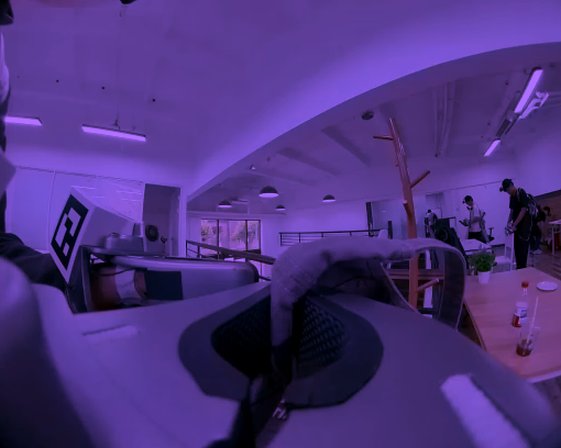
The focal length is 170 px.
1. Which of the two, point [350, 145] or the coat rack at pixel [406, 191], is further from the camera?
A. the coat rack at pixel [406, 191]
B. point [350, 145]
B
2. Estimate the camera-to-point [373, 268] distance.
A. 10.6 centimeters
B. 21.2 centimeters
A
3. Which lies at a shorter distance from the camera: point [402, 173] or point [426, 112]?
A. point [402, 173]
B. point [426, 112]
A
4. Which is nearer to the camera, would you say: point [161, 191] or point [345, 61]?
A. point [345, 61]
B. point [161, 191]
A
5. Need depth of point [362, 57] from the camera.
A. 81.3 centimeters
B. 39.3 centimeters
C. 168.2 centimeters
A
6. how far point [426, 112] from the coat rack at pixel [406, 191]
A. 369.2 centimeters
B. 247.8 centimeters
A
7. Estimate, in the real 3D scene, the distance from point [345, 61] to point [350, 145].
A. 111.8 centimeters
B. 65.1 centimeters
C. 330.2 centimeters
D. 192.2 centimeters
C
